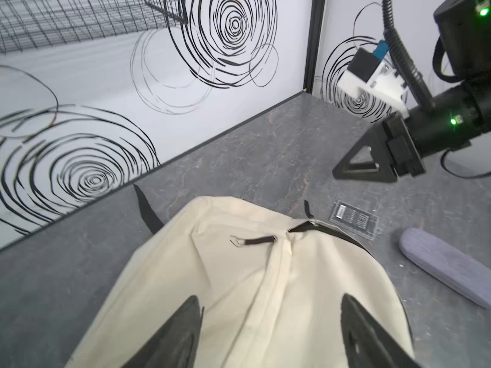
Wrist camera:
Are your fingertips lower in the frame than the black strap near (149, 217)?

Yes.

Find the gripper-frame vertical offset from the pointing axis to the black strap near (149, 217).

You'd move 17.4 cm down.

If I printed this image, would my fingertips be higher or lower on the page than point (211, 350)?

The fingertips are higher in the image.

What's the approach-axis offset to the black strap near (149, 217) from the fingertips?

Around 31.2 cm to go.

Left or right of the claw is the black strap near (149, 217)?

Should be left.

